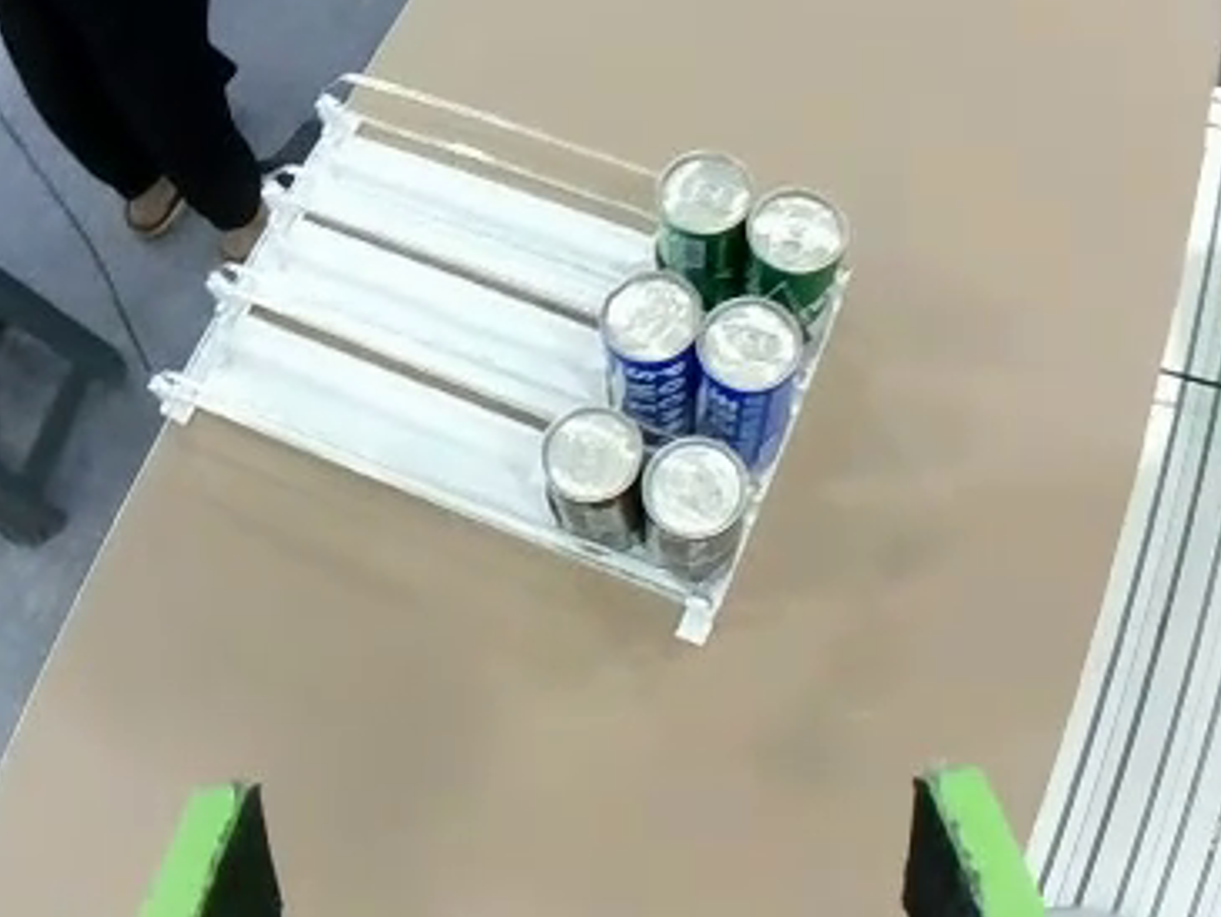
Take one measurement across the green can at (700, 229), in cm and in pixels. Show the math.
Physical span ≈ 4.4 cm
Edges: (661, 228), (745, 232)
Apparent span = sqrt((745 - 661)^2 + (232 - 228)^2) = 84 px
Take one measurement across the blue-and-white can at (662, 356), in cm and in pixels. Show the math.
Physical span ≈ 4.6 cm
Edges: (607, 356), (697, 356)
Apparent span = 697 - 607 = 90 px
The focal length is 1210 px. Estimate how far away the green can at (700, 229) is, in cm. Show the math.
Depth = focal length * physical span / apparent span = 1210 * 4.4 / 84 = 63.4 cm
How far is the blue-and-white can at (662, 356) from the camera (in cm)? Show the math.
Depth = focal length * physical span / apparent span = 1210 * 4.6 / 90 = 61.8 cm
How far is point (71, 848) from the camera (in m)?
0.67
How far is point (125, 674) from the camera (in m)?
0.70
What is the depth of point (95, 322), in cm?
183.8
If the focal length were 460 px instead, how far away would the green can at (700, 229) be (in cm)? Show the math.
Depth = focal length * physical span / apparent span = 460 * 4.4 / 84 = 24.1 cm
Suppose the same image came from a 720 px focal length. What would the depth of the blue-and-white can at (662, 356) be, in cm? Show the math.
Depth = focal length * physical span / apparent span = 720 * 4.6 / 90 = 36.8 cm
